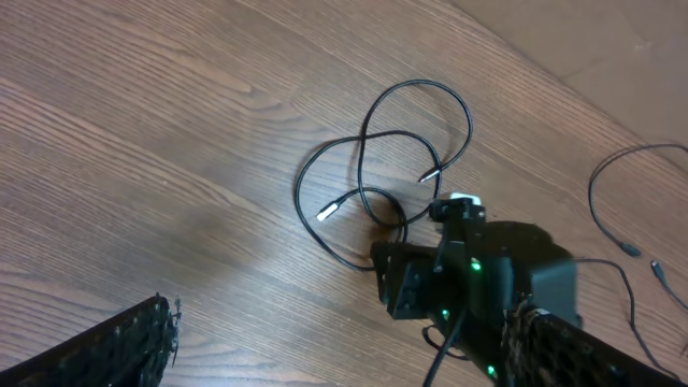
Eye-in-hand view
1. How far are the tips of the gripper jaws from the small plug at column 328, row 210? Give it in centimetres. Digits only.
34.4
